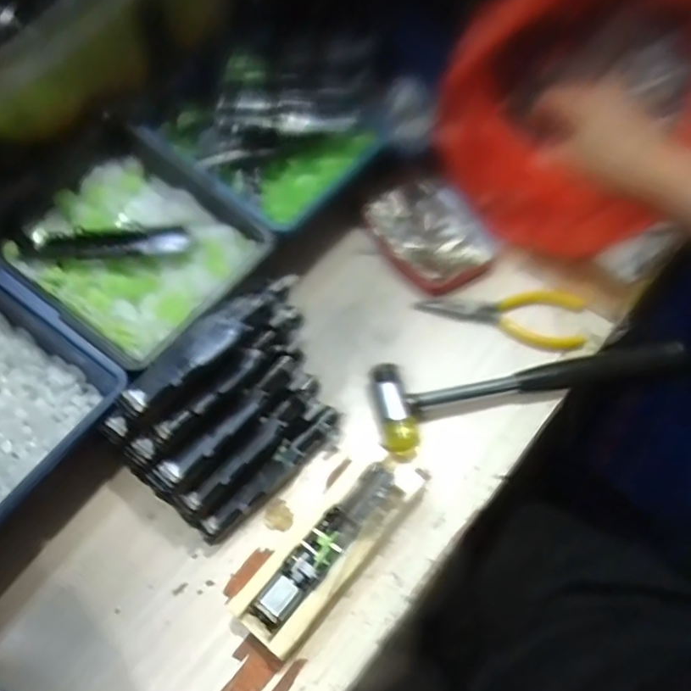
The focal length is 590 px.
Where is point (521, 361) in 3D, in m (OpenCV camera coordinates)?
(0.135, 0.013, 0.457)

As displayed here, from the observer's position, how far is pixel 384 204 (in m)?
0.521

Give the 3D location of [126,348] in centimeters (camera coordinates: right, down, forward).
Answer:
(-15.3, 0.2, 41.3)

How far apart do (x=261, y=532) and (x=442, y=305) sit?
22.1 centimetres

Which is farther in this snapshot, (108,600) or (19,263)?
(19,263)

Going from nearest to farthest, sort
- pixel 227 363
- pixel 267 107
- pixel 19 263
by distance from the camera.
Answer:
pixel 227 363 < pixel 19 263 < pixel 267 107

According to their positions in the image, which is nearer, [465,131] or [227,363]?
[227,363]

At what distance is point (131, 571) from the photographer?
1.204 ft

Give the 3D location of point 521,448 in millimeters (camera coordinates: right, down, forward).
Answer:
(125, 73, 417)

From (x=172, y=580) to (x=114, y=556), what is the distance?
0.042 meters

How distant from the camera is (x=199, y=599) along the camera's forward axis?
14.14 inches

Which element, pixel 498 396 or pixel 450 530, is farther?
pixel 498 396

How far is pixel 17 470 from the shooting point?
0.370m

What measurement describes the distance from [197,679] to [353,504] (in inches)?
5.49

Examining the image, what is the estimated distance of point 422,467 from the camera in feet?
1.336

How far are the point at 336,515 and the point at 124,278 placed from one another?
23.4cm

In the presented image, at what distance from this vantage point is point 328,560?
350 millimetres

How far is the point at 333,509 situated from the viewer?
1.208 feet

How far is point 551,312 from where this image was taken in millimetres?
468

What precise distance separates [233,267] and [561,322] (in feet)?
0.837

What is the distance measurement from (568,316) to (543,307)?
0.021 meters

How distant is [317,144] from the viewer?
1.634 feet

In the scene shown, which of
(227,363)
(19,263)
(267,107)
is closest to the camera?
(227,363)
